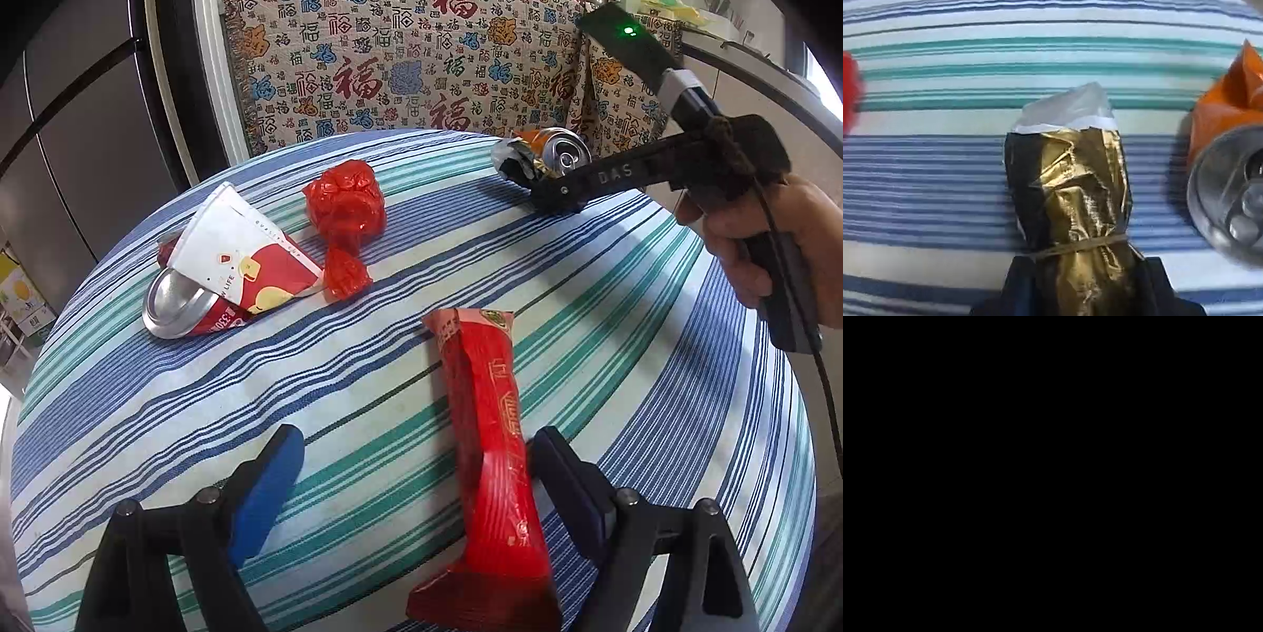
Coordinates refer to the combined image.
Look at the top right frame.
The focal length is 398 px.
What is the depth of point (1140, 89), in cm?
16.4
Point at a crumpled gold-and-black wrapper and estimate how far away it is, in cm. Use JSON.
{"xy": [1075, 206], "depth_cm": 10.4}
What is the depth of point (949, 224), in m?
0.129
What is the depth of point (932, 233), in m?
0.127
